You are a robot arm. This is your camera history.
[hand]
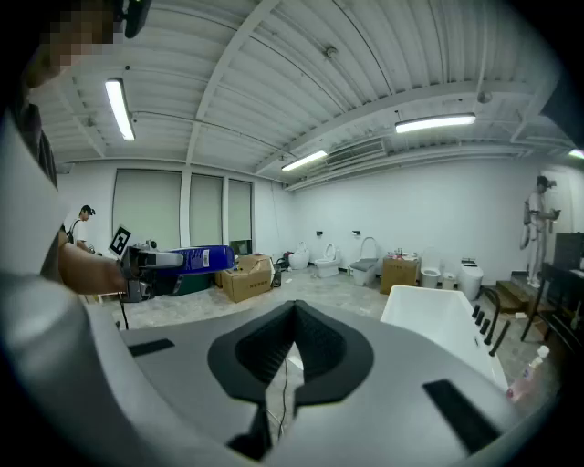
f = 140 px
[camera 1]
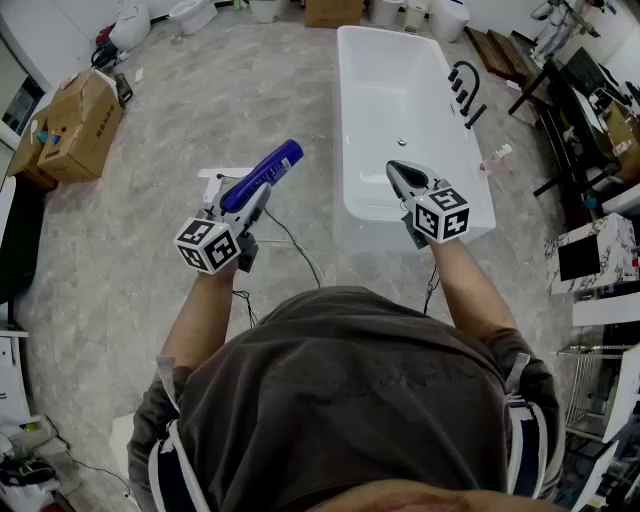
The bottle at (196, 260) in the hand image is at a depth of 22 cm.
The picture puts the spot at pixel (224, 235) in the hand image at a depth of 325 cm.
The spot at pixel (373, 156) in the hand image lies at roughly 233 cm from the camera.
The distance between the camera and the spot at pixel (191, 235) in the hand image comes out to 282 cm.
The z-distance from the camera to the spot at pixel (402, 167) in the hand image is 235 cm.
